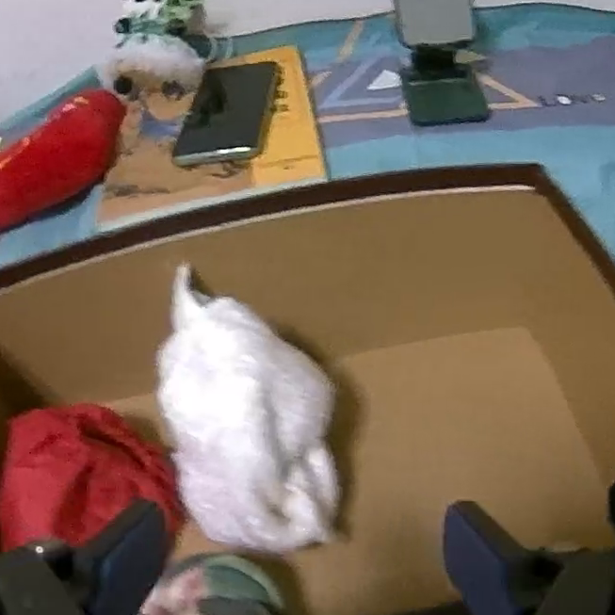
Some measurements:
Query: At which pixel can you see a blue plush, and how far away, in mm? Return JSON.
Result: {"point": null, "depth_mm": null}
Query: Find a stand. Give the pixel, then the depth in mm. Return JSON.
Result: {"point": [433, 34], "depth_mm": 539}
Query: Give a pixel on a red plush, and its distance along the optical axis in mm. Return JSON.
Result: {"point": [40, 161], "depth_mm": 526}
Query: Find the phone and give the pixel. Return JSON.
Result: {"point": [224, 114]}
